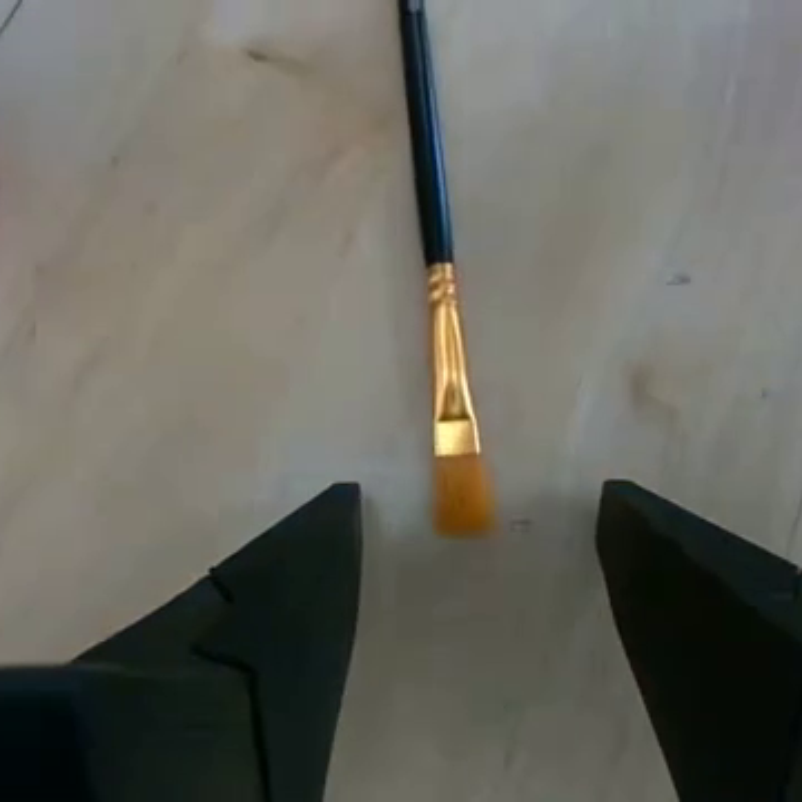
<question>Sideways, where's the brush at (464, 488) compared to the fingertips (millimeters)?</question>
<answer>5 mm left</answer>
<question>What's the vertical misalignment between the gripper heading and the brush, seen in the wrist cam (millimeters)?</question>
<answer>3 mm up</answer>
